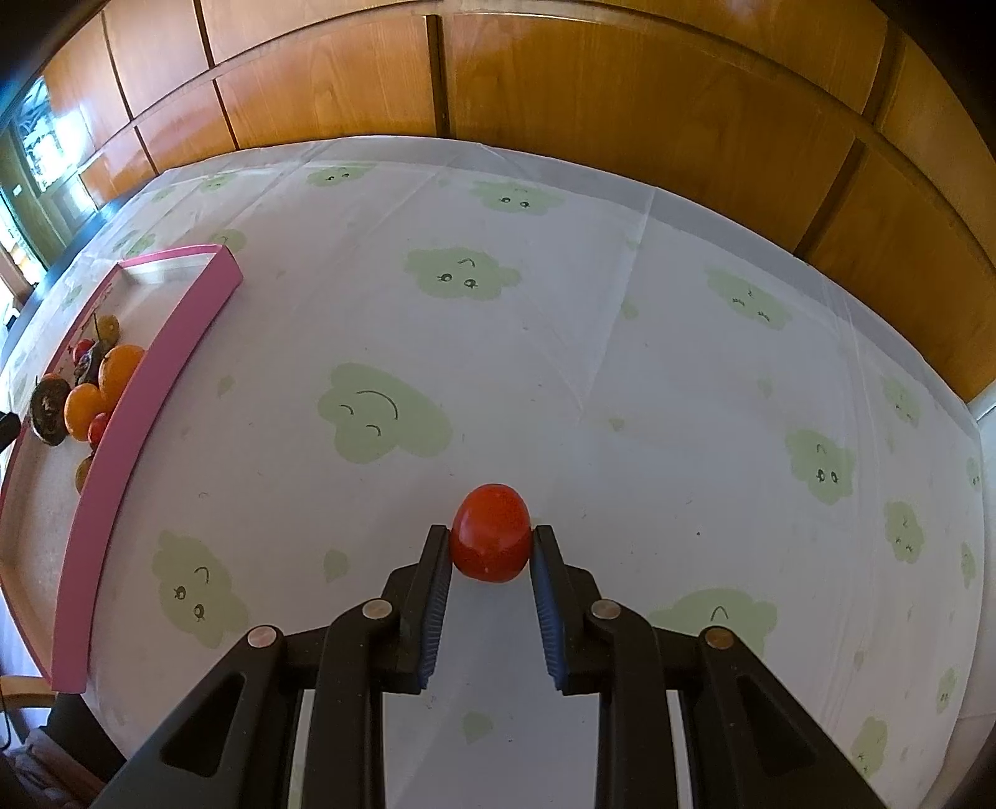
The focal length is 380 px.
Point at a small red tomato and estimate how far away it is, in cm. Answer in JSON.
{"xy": [489, 534], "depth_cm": 10.9}
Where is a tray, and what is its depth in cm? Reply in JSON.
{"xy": [185, 302], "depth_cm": 15.9}
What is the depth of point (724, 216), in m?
0.248
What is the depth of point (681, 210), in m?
0.244
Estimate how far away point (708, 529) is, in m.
0.143
